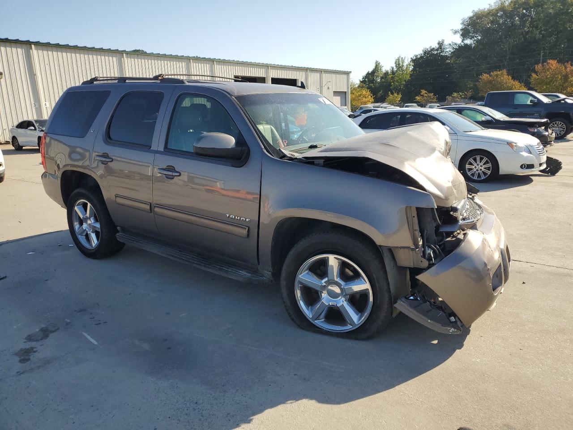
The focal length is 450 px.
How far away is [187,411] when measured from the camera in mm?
2707

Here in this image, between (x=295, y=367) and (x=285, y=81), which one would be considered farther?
(x=285, y=81)

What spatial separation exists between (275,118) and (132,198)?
1766 mm

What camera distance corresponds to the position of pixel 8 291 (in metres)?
4.57

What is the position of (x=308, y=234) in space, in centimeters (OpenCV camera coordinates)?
(18, 16, 358)

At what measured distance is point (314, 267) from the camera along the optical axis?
3512mm

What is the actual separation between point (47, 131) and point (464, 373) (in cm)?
538

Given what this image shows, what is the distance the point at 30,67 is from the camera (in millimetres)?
24453

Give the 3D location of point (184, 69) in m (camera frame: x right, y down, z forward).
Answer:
(-6.89, -9.82, 30.11)

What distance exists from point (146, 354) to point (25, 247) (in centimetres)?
360

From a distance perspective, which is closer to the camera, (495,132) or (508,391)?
(508,391)

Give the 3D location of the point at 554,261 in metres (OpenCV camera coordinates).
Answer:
(3.01, 0.52, 5.00)

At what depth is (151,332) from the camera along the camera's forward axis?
369cm

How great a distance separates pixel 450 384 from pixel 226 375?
1.49 metres

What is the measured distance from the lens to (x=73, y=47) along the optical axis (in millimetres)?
25578

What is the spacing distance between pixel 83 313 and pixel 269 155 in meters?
2.24

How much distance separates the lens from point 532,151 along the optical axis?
9.48 meters

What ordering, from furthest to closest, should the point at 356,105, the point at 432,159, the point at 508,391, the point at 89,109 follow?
the point at 356,105, the point at 89,109, the point at 432,159, the point at 508,391

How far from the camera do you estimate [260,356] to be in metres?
3.29

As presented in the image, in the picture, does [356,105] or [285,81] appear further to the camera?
[356,105]

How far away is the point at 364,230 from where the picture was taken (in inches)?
123

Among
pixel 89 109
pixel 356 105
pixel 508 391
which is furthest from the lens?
pixel 356 105

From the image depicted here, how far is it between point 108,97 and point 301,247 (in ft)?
10.3
